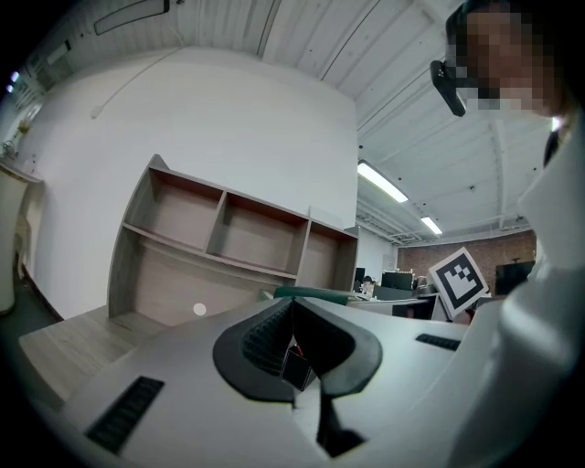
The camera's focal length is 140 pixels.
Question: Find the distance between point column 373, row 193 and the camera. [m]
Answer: 2.716 meters.

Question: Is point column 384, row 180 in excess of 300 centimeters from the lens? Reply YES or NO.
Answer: NO.

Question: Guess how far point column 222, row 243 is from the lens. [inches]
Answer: 19.7 inches.

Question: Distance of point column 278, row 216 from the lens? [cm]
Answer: 53.9 centimeters.

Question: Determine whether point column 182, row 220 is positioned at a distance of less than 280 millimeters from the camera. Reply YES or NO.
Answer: NO.

